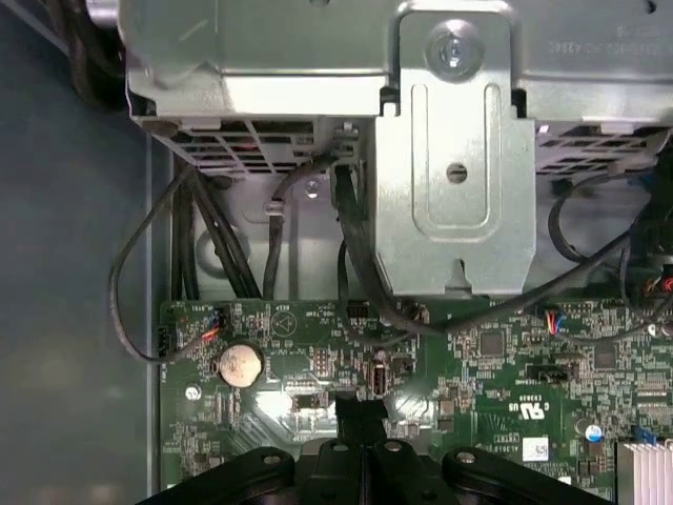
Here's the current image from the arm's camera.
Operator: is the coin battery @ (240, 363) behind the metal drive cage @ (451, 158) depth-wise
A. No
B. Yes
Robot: B.
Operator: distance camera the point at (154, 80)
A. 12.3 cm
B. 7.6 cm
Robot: A.
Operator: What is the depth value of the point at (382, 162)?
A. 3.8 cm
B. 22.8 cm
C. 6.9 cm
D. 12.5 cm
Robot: D.
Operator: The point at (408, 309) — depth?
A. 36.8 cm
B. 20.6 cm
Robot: B.
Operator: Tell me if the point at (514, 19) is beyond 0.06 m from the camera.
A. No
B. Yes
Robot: B.
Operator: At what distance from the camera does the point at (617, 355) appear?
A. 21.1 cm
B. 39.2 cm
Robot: A.
